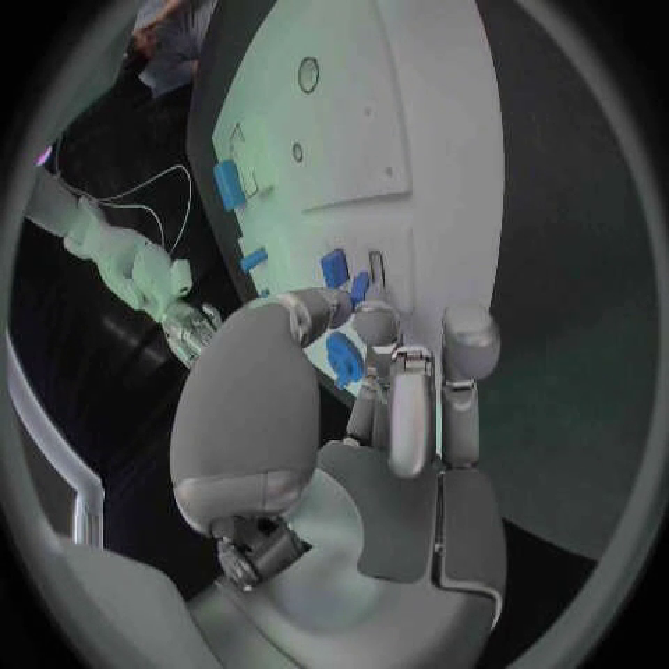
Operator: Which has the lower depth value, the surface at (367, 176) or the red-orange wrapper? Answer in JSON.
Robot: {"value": null}
Operator: What distance is the surface at (423, 179) from the camera at? Use cm. Answer in JSON.
Robot: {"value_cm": 8.7}
Operator: What's the range from the camera to the surface at (417, 233)? Use cm. Answer in JSON.
Robot: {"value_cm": 10.6}
Operator: Report the depth value at the blue round disc. Use cm. Answer in JSON.
Robot: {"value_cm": 23.2}
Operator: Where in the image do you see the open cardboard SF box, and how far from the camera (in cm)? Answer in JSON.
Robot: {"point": null, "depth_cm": null}
